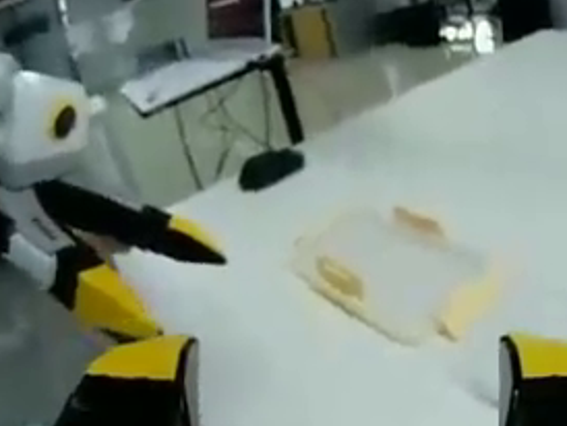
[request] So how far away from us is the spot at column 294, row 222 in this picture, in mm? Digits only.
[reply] 505
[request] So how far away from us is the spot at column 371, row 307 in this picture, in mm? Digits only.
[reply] 346
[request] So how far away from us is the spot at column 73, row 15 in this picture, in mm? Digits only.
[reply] 4832
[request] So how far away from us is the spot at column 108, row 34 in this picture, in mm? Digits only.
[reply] 5009
